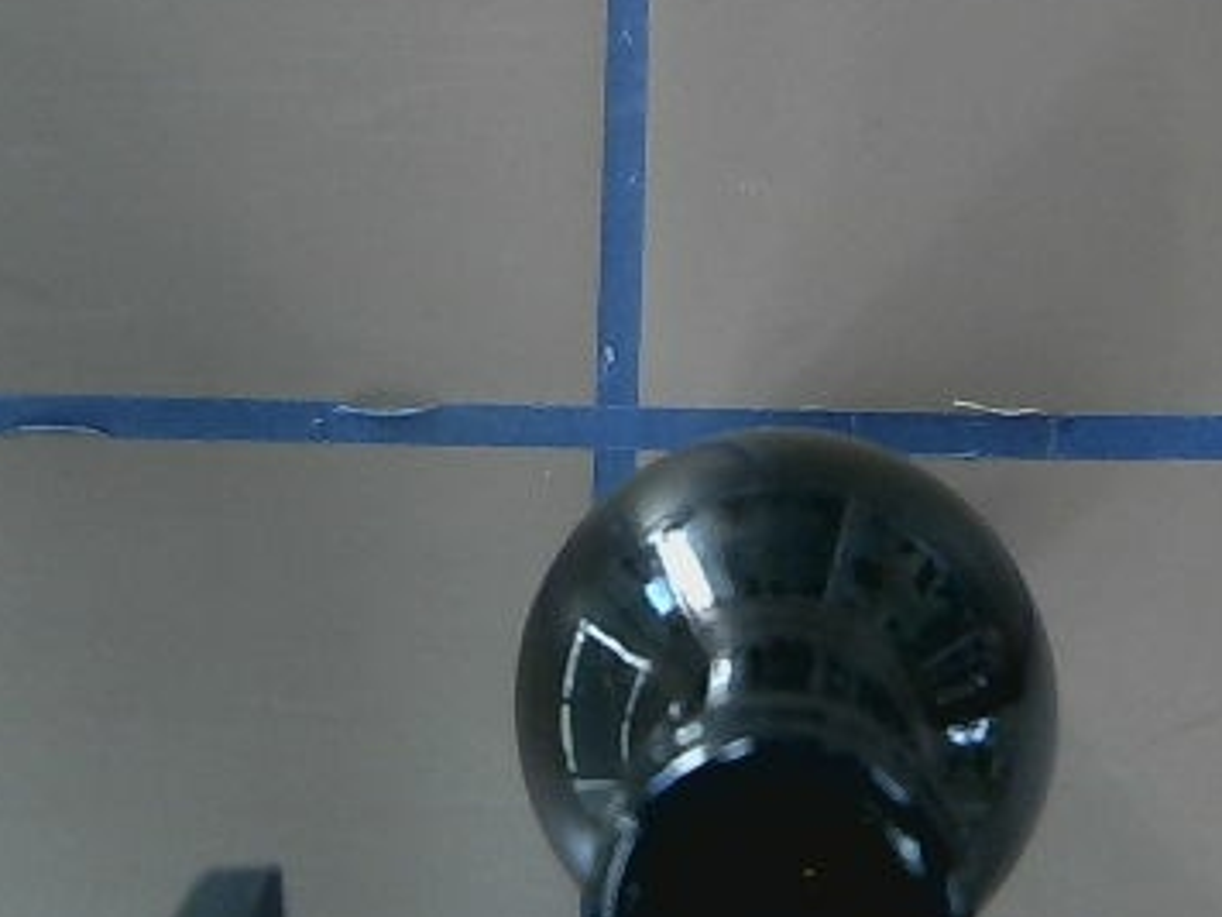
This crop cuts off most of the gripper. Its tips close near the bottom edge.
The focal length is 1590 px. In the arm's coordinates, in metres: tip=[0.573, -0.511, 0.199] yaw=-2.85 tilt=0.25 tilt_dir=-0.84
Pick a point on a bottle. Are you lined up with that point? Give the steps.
Bottle: pixel (784, 702)
Going straight down, the gripper lands at: (762, 892)
Gap right in the picture ≈ 0.003 m
Gap up in the picture ≈ 0.018 m
Picture right, in the arm's axes = (cos(yaw), sin(yaw)) = (cos(-2.85), sin(-2.85)) = (-0.958, -0.287)
Picture up, in the arm's axes = (-sin(yaw), cos(yaw)) = (0.287, -0.958)
Move = gap right × picture right + gap up × picture up = 0.003 × (-0.958, -0.287) + 0.018 × (0.287, -0.958) = (0.002, -0.018) m
Goal = tip + move = (0.573, -0.511) + (0.002, -0.018) = (0.575, -0.529) m
Length of the move = √(0.002² + (-0.018)²) = 0.018 m
Lined up (within 0.02 m)? 0.018 < 0.02, so yes
